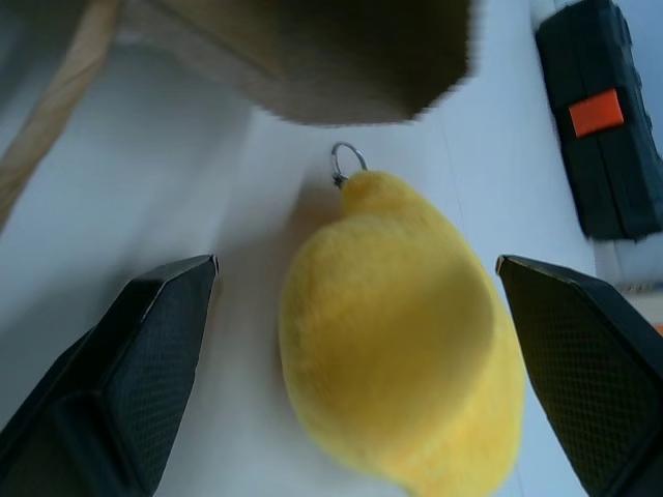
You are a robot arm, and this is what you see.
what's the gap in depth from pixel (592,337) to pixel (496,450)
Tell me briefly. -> 1.9 in.
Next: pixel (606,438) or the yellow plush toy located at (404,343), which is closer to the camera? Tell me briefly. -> Closer: pixel (606,438)
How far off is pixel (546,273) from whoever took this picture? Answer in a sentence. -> Pixel (546,273) sits about 3.2 in away.
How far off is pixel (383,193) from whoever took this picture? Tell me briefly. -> 4.6 in from the camera.
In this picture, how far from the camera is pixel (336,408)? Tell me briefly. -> Estimated at 3.9 in.
